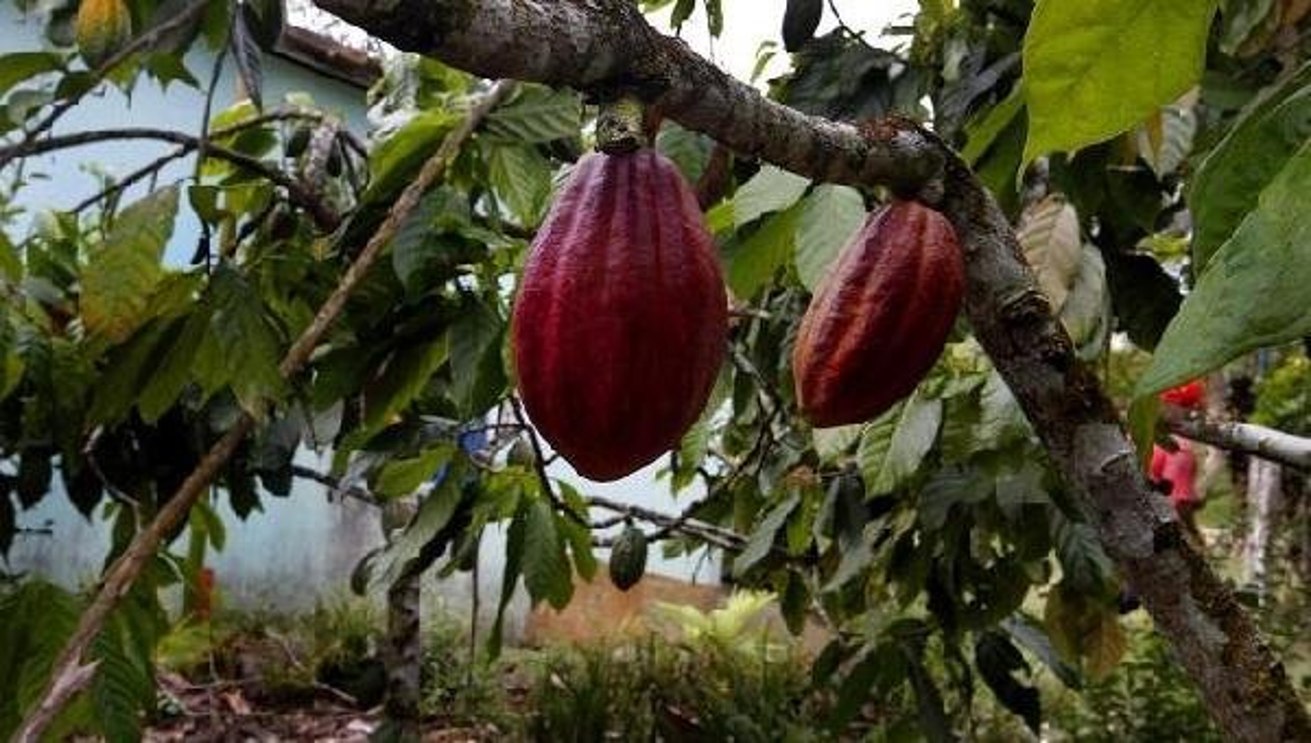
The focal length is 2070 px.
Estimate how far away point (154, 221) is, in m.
2.236
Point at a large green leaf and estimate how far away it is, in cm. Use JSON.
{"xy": [127, 267], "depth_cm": 221.1}
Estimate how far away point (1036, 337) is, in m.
1.614
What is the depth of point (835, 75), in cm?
227.7
